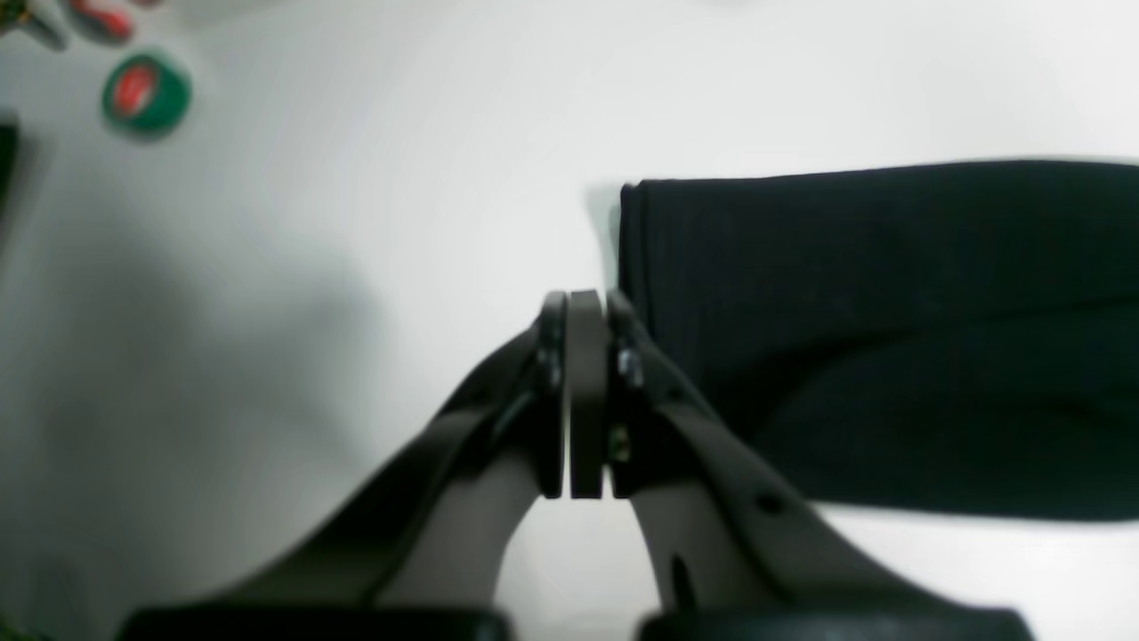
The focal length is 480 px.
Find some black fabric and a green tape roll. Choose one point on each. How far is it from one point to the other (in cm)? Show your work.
Black fabric: pixel (887, 308), depth ≈ 22.7 cm
Green tape roll: pixel (148, 87), depth ≈ 28.4 cm
Gap across the image ≈ 42.5 cm
Depth gap = 28.4 − 22.7 = 5.7 cm
Straight-line distance = √(gap across the image² + depth gap²) = √(42.5² + 5.7²) = 42.9 cm
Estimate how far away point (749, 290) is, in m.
0.239
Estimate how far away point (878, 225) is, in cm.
23.2
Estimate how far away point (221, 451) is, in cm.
25.9
